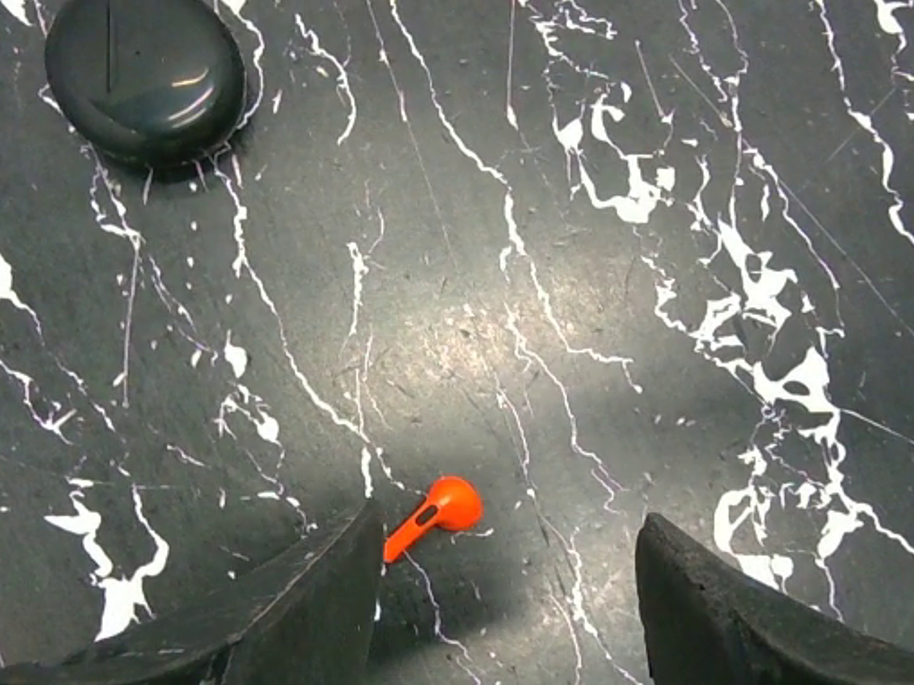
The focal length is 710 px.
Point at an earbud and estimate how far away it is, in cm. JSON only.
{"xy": [452, 506], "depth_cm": 20.4}
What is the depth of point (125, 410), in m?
0.20
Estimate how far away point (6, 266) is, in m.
0.19
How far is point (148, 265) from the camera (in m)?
0.20
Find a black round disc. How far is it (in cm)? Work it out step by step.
Location: (144, 74)
Endpoints: (49, 82), (243, 82)
Size in pixels = 243 − 49 = 194 px
Actual size ≈ 4.8 cm
Distance from the camera = focal length × actual size / size in pixels = 710 × 4.8 / 194 = 17.6 cm
